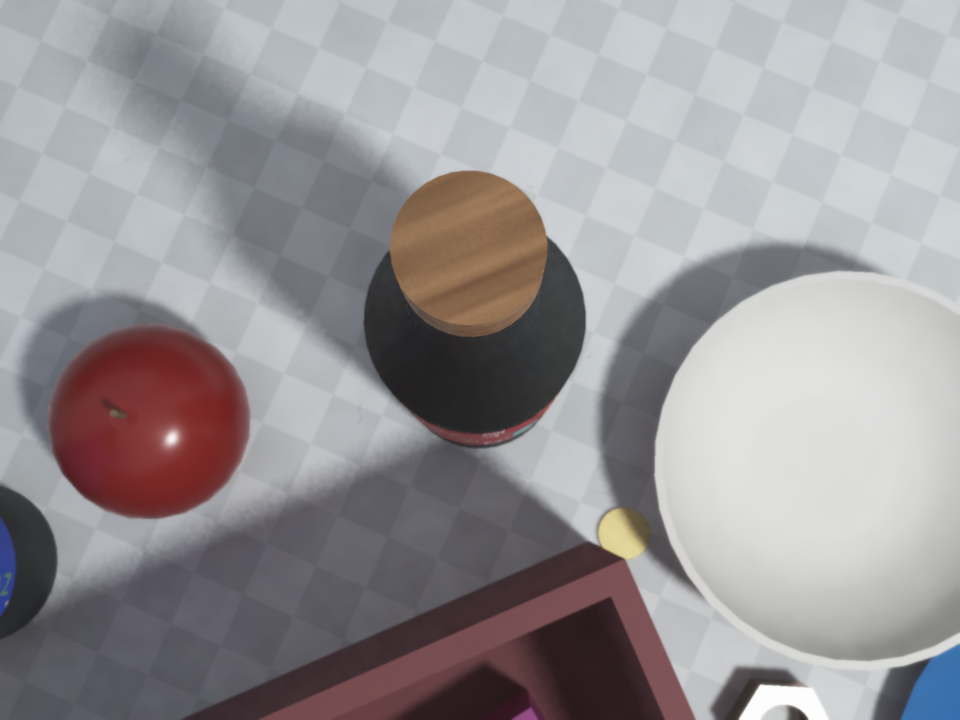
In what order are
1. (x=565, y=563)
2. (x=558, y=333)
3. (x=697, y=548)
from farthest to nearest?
(x=697, y=548) > (x=565, y=563) > (x=558, y=333)

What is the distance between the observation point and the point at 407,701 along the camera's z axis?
1.432 ft

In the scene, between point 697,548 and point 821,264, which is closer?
point 697,548

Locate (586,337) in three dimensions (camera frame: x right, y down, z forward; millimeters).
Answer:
(41, -9, 454)

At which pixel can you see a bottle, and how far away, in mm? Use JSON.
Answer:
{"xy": [474, 311], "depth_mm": 222}

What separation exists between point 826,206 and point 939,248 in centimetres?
4.6

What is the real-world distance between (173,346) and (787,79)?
10.17 inches

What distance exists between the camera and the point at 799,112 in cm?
46.3

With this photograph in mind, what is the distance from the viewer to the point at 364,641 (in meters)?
0.43

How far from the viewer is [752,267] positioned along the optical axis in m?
0.46

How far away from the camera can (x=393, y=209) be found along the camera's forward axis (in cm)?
46.0

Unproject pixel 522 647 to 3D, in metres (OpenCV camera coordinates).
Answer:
(0.016, 0.107, 0.438)

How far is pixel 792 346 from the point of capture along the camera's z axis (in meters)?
0.44

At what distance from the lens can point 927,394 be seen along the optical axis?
43.8 cm

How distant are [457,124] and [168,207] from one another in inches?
4.66

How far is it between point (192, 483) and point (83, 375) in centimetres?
5.1

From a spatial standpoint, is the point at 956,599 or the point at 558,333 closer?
the point at 558,333

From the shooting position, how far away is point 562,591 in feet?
1.07
